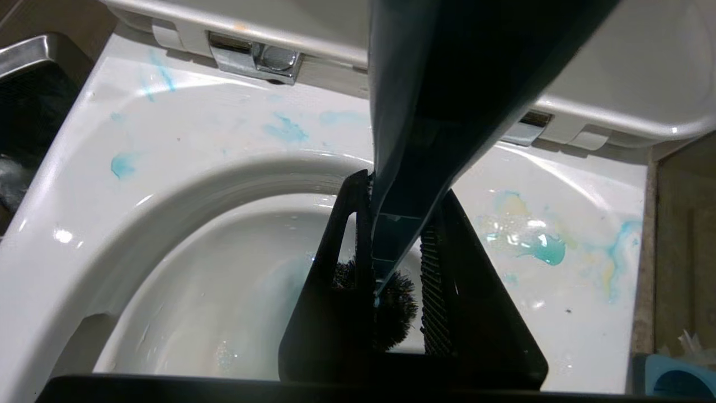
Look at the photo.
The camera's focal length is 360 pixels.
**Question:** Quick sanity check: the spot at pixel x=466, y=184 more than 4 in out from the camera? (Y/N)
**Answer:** Y

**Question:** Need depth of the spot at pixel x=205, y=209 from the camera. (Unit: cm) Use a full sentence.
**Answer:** The spot at pixel x=205, y=209 is at a depth of 25.6 cm.

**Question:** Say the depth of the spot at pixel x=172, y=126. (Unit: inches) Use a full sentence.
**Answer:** The distance between the lens and the spot at pixel x=172, y=126 is 9.3 in.

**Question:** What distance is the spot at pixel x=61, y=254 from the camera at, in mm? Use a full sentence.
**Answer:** Measured from the camera, the spot at pixel x=61, y=254 is 210 mm away.

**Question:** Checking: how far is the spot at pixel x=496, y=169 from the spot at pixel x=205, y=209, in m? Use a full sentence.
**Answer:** The actual distance between the spot at pixel x=496, y=169 and the spot at pixel x=205, y=209 is close to 0.200 m.

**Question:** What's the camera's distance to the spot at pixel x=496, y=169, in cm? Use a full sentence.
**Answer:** The range from the camera to the spot at pixel x=496, y=169 is 22.2 cm.

